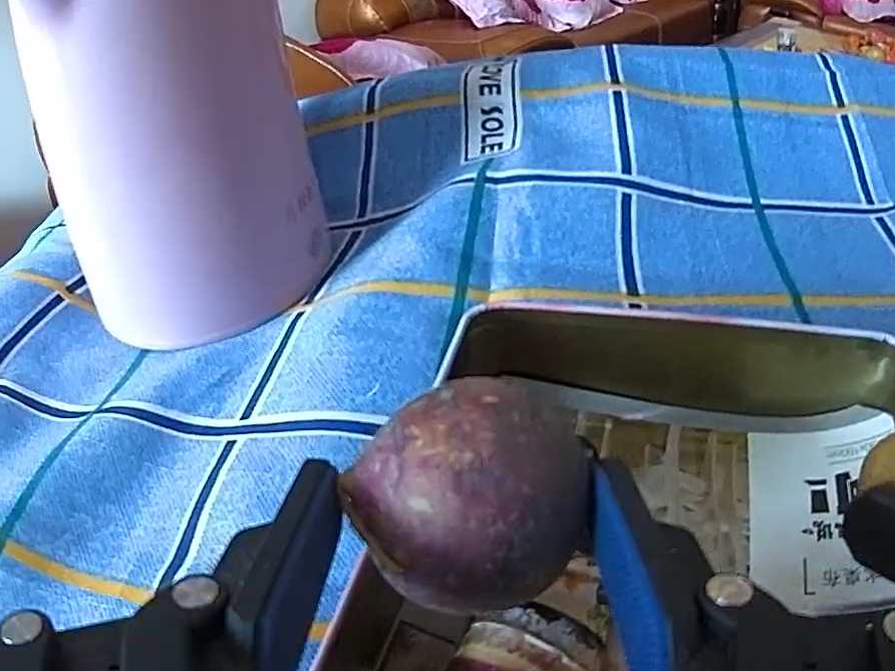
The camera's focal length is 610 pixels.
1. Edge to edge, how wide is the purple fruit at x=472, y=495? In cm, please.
About 4.5 cm.
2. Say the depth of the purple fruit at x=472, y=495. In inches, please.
About 4.0 in.
